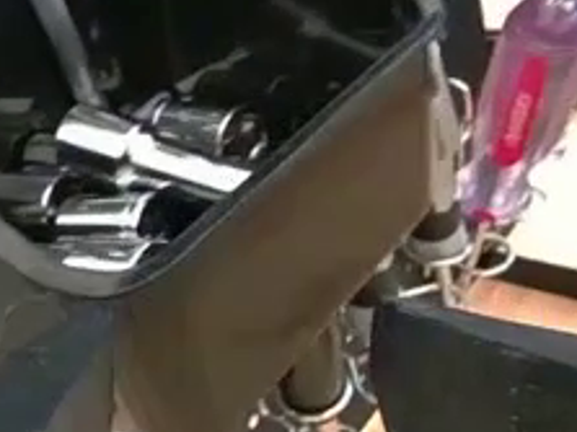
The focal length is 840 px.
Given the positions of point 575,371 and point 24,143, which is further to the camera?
point 24,143

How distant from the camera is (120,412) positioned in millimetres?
124

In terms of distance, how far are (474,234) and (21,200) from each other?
0.213 metres

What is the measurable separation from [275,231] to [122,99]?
0.105 meters

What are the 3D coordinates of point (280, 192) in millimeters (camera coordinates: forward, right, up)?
(127, -2, 4)

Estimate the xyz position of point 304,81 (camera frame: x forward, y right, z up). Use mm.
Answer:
(192, 3, 31)

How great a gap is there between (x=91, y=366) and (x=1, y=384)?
11 mm

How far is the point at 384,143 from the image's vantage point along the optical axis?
0.149 meters

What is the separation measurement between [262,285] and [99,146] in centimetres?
6.1

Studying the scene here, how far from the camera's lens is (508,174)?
0.319 meters

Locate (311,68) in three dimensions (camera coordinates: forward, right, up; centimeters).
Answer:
(18.9, 0.4, 3.3)

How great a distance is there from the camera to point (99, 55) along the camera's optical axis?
215 millimetres

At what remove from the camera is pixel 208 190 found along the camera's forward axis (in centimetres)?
16.6

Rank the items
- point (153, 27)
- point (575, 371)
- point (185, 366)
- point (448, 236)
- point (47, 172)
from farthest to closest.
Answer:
point (448, 236) → point (153, 27) → point (47, 172) → point (185, 366) → point (575, 371)

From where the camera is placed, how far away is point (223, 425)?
0.133 m

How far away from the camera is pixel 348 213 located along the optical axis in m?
0.145

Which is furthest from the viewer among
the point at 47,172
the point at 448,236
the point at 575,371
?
the point at 448,236

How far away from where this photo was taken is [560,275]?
472mm

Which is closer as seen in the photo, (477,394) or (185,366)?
(477,394)

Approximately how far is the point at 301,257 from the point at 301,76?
6.6 centimetres

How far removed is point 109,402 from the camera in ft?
0.311

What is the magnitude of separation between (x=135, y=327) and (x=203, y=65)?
0.385 ft

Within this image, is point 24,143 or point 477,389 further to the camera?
point 24,143
